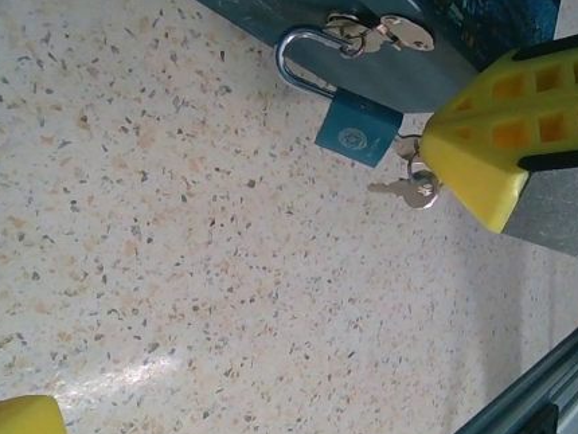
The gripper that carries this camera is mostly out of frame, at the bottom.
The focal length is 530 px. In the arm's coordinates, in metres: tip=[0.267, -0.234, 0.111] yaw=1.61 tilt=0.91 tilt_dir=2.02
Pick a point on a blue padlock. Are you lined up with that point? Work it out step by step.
Blue padlock: at (356, 135)
Going straight down, the gripper lands at: (73, 312)
Offset right in the image ≈ 0.077 m
Offset up in the image ≈ 0.054 m
Image right, in the arm's axes = (cos(yaw), sin(yaw)) = (cos(1.61), sin(1.61)) = (-0.039, 0.999)
Image up, in the arm's axes = (-sin(yaw), cos(yaw)) = (-0.999, -0.039)
Move = offset right × image right + offset up × image up = 0.077 × (-0.039, 0.999) + 0.054 × (-0.999, -0.039) = (-0.057, 0.075) m
New position = tip + move = (0.267, -0.234) + (-0.057, 0.075) = (0.210, -0.159) m
Distance to move = √((-0.057)² + 0.075²) = 0.094 m
Lined up (within 0.02 m)? 0.094 ≥ 0.02, so no
